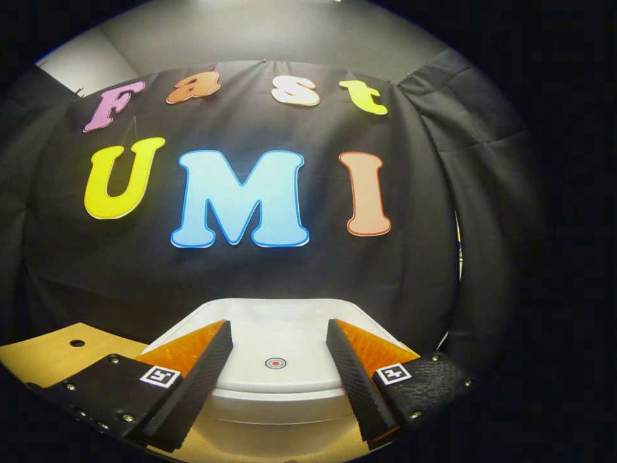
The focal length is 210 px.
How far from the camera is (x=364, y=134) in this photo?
618 mm

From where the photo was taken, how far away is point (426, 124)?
669 millimetres

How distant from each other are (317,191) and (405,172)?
351 millimetres

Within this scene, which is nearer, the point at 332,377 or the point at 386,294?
the point at 332,377

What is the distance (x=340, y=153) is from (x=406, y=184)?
0.838ft

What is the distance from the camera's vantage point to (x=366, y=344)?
0.109 metres

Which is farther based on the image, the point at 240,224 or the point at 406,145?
the point at 406,145

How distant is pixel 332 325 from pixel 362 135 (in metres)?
0.676

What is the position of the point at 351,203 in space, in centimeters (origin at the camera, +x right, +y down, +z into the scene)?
(12.4, -9.0, 57.3)

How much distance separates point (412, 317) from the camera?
0.584 metres

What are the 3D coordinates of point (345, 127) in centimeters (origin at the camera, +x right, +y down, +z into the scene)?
(13.5, -39.3, 60.0)

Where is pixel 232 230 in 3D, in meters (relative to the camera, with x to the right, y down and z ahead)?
(-0.181, -0.003, 0.469)

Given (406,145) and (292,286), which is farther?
(406,145)

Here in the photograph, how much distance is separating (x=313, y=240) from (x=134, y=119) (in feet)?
2.559

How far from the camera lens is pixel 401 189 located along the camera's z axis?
0.625 metres

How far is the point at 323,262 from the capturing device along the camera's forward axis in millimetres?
531

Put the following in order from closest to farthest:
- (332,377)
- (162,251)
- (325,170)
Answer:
(332,377)
(162,251)
(325,170)

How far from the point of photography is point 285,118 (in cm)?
55.2

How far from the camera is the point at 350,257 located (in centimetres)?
55.5

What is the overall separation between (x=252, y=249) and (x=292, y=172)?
0.255 m

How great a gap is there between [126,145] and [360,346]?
0.773 metres

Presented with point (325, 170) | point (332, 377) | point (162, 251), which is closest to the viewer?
point (332, 377)

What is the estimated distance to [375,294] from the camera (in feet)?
1.856
